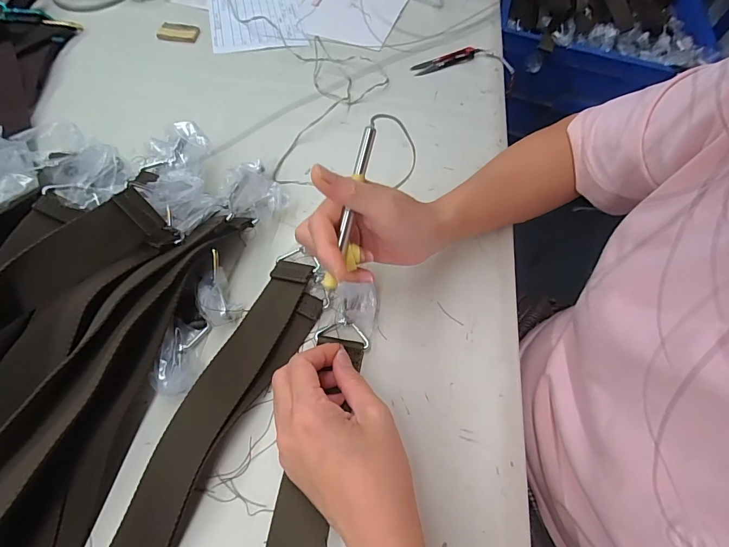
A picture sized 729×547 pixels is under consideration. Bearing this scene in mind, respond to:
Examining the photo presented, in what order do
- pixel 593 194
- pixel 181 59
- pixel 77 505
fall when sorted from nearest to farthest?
1. pixel 77 505
2. pixel 593 194
3. pixel 181 59

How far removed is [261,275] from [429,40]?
480mm

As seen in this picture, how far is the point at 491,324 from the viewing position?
0.35 metres

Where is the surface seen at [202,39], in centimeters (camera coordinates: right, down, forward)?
(-24.6, -35.3, 58.0)

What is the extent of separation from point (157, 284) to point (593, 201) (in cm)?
41.5

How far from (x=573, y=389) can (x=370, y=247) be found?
210 mm

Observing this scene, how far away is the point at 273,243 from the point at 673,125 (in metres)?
0.35

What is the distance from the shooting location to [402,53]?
1.913 ft

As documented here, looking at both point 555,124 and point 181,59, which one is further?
point 181,59

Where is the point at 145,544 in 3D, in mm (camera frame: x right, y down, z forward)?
(-142, 176, 250)

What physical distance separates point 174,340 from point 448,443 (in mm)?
233

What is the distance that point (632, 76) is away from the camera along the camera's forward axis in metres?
1.13

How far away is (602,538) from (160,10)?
85.6cm

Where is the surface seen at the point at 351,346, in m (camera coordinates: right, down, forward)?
(-0.011, 0.062, 0.324)

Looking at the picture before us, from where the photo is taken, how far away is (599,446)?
278 mm

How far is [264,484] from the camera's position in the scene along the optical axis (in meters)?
0.27

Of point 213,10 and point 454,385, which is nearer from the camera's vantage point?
point 454,385

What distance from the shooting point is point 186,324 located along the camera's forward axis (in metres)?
0.33

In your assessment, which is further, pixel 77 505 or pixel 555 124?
pixel 555 124

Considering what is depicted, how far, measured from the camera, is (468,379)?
0.32 metres

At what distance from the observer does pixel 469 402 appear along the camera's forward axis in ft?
1.01

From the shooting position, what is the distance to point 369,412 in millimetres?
250

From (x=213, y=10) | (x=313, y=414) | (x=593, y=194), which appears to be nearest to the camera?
(x=313, y=414)
